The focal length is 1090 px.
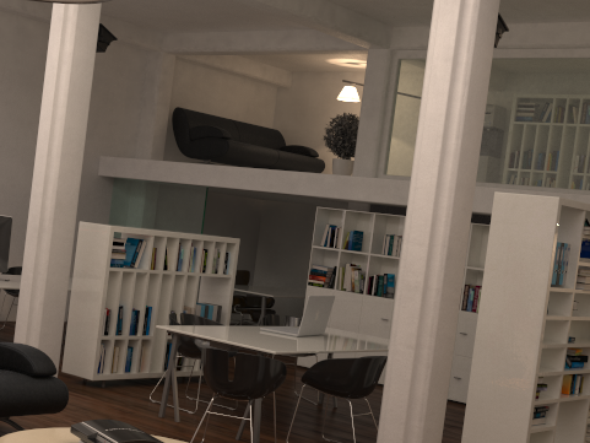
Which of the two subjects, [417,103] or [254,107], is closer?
[417,103]

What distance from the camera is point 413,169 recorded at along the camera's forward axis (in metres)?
9.10

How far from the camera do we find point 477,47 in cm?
897

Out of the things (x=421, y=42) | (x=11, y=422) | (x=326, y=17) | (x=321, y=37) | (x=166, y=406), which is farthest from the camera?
(x=321, y=37)

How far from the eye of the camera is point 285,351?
10.5 meters

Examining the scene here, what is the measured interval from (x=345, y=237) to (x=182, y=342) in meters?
5.22

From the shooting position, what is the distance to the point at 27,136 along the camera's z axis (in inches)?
699

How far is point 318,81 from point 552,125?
25.6 ft

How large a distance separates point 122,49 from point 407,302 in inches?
461

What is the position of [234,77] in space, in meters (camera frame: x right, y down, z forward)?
(-1.21, -2.87, 21.90)

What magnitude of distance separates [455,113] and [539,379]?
9.56ft

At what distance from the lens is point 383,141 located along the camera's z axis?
16.9 metres

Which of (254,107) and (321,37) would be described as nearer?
(321,37)

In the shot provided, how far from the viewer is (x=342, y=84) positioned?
2209 centimetres

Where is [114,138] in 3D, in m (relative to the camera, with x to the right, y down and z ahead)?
(-3.23, -1.50, 19.36)

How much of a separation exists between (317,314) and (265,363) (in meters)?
2.79

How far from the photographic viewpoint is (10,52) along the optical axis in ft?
56.8

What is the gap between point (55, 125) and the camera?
1174 cm

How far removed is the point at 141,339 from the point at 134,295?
54 centimetres

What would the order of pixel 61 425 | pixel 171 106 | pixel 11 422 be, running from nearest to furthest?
pixel 11 422 < pixel 61 425 < pixel 171 106

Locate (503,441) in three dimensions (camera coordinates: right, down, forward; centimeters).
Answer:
(191, 203, 1024)

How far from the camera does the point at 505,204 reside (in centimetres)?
1042
